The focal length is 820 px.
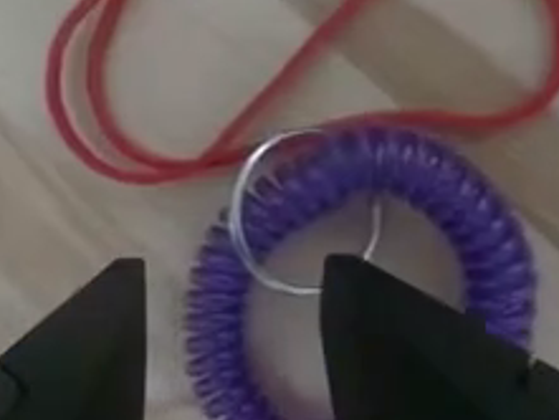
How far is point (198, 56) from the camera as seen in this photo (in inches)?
5.10

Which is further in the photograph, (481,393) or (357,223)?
(357,223)

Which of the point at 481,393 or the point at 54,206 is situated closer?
the point at 481,393

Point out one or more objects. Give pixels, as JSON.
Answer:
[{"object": "purple coil band", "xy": [499, 274]}, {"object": "metal ring", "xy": [302, 218]}]

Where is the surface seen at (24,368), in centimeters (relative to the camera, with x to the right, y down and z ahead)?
(-2.3, 1.4, 7.1)

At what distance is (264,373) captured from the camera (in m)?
0.136

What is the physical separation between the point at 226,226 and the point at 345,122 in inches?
0.97

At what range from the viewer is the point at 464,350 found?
8.1 centimetres

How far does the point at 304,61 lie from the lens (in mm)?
128

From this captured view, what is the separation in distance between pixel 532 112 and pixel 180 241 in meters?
0.057

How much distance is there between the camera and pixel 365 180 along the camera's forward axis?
126 mm

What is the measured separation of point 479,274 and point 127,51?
64 millimetres

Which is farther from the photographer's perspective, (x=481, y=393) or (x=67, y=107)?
(x=67, y=107)

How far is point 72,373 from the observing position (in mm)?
71

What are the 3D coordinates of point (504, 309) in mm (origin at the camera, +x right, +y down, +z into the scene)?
(32, 14, 126)

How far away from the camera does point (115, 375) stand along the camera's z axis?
0.077 m

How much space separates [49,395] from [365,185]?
7.1cm

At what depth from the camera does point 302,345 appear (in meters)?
0.135
